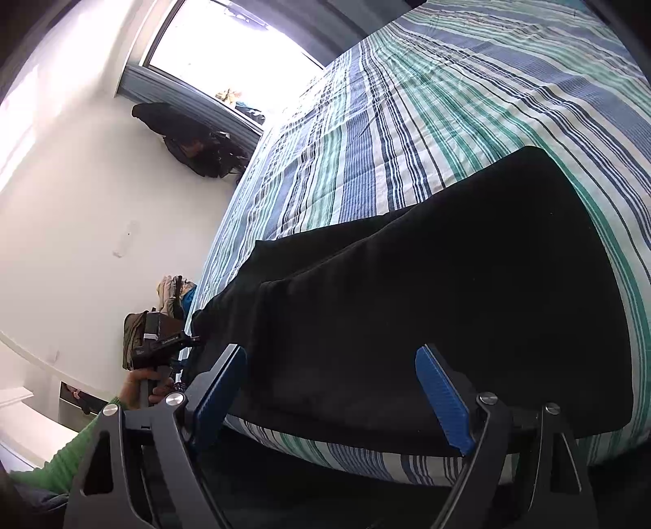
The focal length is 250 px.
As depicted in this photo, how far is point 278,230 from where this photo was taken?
17.07 inches

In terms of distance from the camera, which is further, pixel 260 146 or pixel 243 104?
pixel 243 104

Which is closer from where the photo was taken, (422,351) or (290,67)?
(422,351)

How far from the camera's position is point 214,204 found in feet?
7.70

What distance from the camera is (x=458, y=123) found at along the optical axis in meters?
0.23

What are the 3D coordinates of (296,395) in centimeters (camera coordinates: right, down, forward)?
(-2.9, 10.0, 20.2)

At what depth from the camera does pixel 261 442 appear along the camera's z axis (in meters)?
0.25

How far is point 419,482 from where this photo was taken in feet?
0.41

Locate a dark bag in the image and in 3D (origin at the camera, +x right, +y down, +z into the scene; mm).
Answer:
(191,143), at (-1366, -1360, 1929)

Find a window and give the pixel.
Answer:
[244, 45]

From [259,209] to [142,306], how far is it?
1685 millimetres

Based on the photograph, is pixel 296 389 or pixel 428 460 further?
pixel 296 389

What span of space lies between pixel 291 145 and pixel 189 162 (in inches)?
82.35

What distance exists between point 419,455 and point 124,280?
2.20m

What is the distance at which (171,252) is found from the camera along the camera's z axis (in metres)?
1.89

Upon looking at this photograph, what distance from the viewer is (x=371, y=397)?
15.4 cm

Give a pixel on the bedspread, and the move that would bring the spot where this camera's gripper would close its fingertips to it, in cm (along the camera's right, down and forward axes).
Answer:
(448, 102), offset (16.3, -28.5, 12.6)

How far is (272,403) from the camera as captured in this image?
221 mm

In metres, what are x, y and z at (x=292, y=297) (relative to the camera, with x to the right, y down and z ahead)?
(-0.037, 0.017, 0.245)

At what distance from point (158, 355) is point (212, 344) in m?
0.11
